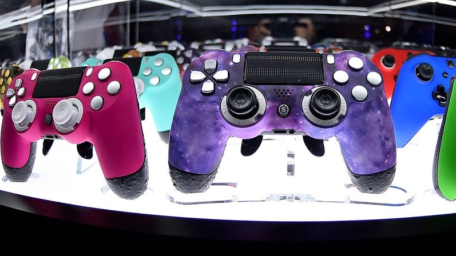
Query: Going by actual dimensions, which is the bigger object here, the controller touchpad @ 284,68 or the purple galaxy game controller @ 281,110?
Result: The purple galaxy game controller
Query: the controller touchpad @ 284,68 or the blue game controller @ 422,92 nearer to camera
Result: The controller touchpad
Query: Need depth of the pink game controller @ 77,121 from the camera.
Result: Approx. 25.9 centimeters
